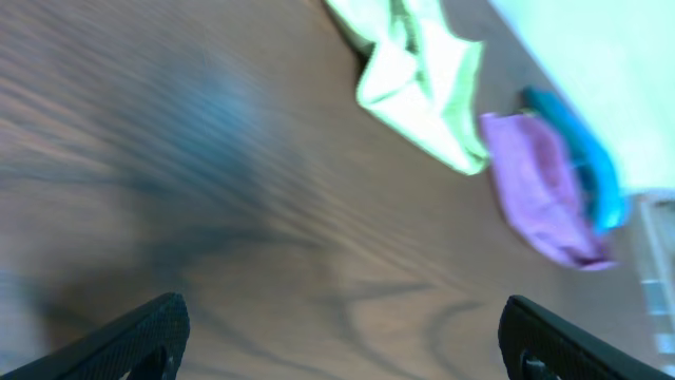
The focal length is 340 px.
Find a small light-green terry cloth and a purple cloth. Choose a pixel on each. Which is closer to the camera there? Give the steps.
Small light-green terry cloth: pixel (418, 78), depth ≈ 32.9 cm
Purple cloth: pixel (533, 172), depth ≈ 47.3 cm
Comparison: 32.9 < 47.3
Answer: small light-green terry cloth
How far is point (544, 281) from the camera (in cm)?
44.1
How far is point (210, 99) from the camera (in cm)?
20.1
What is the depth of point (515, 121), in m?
0.497
